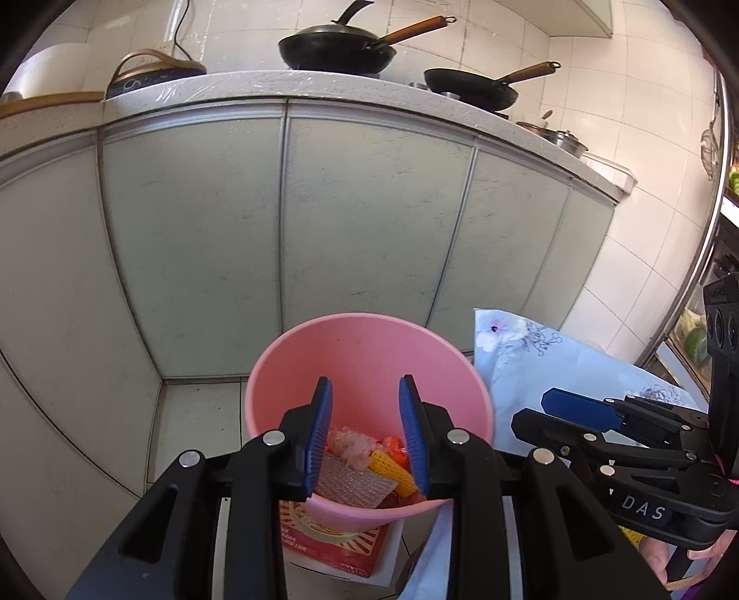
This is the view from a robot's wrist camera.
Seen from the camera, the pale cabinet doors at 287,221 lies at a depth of 51 cm.
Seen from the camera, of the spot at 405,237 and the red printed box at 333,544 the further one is the spot at 405,237.
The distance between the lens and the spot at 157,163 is 35 cm.
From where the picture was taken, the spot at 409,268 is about 66 cm away.
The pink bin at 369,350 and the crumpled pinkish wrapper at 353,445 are 13 cm apart.
